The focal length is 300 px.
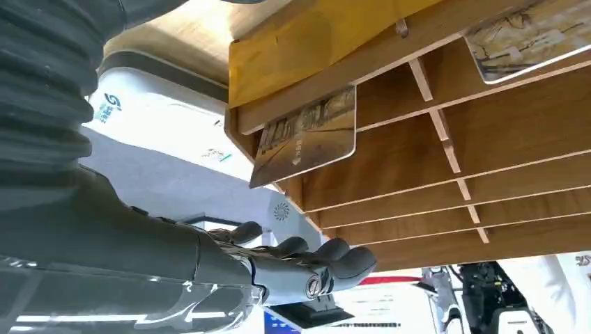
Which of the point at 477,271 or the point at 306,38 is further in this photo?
the point at 477,271

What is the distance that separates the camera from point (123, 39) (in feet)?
0.61

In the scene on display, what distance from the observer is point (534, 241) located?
20.0 cm

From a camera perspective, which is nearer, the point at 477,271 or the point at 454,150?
the point at 454,150

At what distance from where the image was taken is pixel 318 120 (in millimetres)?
138

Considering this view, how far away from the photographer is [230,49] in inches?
7.53

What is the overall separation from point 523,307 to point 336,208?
202.4 cm

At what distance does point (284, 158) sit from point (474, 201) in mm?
121

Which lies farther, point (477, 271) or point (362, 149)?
point (477, 271)

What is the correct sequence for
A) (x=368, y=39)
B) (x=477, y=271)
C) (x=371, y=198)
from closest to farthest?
(x=368, y=39) → (x=371, y=198) → (x=477, y=271)

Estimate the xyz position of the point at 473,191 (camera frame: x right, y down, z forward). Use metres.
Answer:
(0.106, 0.013, 0.179)

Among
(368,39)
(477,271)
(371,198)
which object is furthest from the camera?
(477,271)

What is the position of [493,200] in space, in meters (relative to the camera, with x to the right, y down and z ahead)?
(0.114, 0.018, 0.172)

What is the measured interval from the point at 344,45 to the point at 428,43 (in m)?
0.04

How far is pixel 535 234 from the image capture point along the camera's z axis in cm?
20.1

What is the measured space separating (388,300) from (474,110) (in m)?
8.14

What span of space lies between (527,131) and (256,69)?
0.15m

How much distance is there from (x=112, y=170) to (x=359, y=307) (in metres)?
7.05

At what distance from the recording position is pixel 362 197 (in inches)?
7.62

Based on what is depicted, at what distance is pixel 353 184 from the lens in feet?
0.66

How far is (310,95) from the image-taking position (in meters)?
0.15

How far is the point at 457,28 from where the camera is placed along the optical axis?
0.11 metres

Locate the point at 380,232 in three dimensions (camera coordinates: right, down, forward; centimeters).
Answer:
(6.5, 4.8, 23.0)
